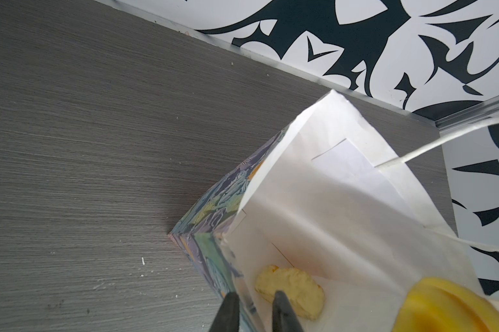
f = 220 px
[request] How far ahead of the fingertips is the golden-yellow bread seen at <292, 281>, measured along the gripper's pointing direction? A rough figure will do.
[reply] 12 cm
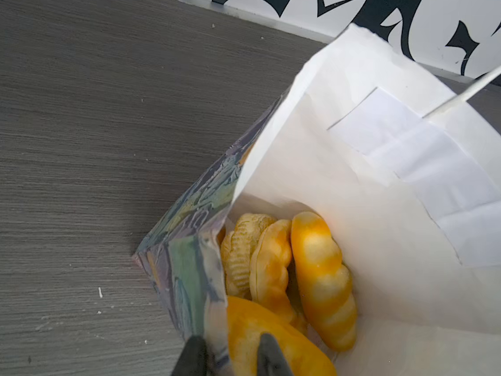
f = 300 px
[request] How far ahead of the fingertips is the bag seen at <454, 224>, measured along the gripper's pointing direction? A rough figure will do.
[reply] 8 cm
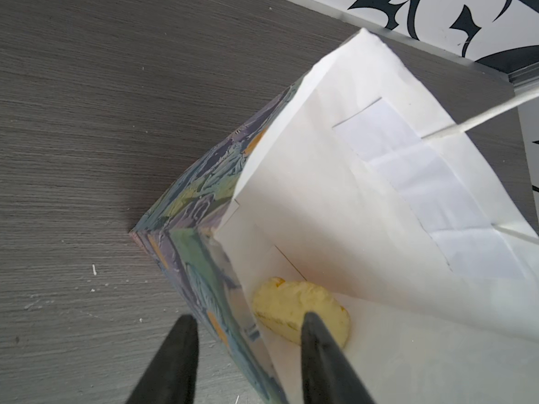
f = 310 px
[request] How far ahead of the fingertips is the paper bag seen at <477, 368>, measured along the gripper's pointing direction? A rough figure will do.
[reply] 5 cm
